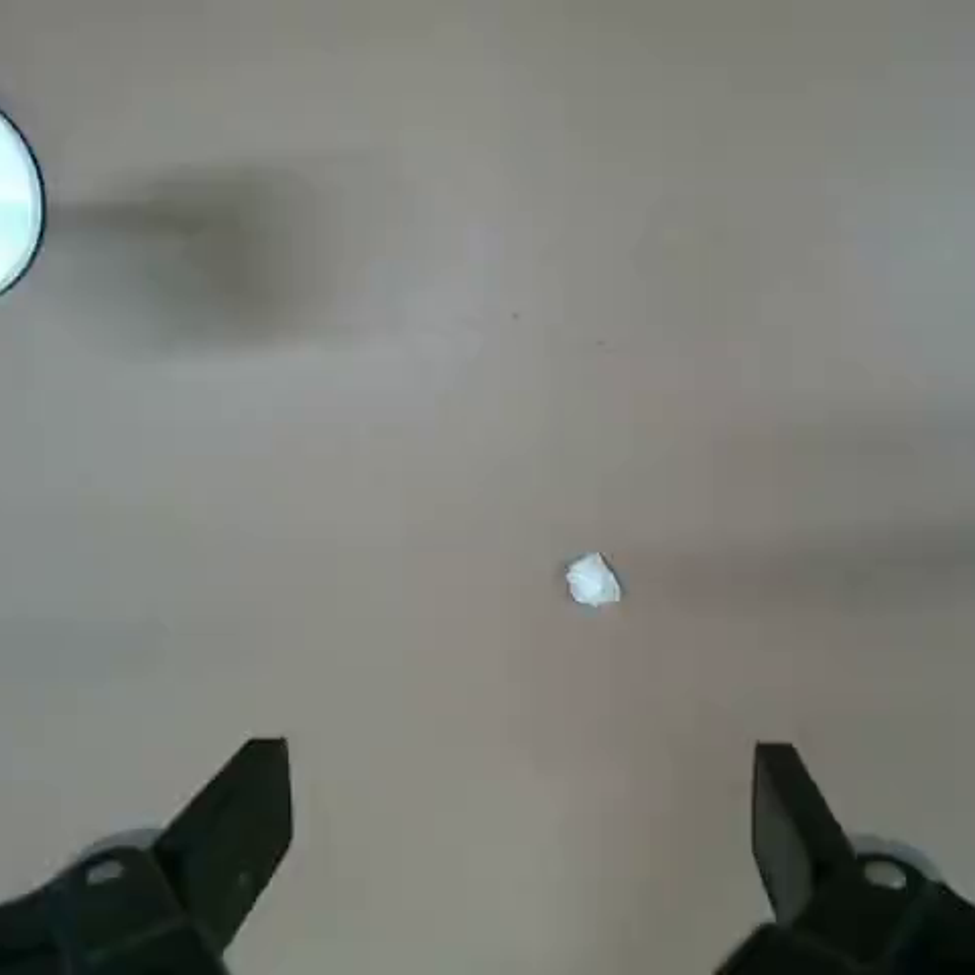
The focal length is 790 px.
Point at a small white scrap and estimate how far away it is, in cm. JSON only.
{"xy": [594, 583], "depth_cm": 52.3}
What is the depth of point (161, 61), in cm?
49.5
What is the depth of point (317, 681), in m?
0.56
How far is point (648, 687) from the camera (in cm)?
54.3
